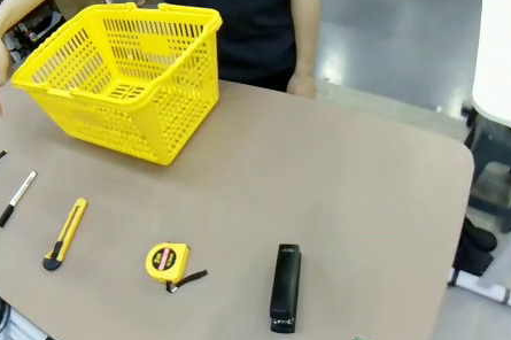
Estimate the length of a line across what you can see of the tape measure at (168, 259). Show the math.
Real span ≈ 7.2 cm
Edges: (158, 245), (185, 283)
Apparent span = √((185 - 158)² + (283 - 245)²) = 47 px
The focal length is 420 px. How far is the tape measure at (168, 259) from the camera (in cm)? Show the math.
Depth = focal length × real span / apparent span = 420 × 7.2 / 47 = 64.3 cm
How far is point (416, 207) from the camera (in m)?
0.602
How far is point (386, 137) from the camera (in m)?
0.680
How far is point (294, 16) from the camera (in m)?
0.834
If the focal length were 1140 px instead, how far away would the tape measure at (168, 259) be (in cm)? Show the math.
Depth = focal length × real span / apparent span = 1140 × 7.2 / 47 = 174.6 cm
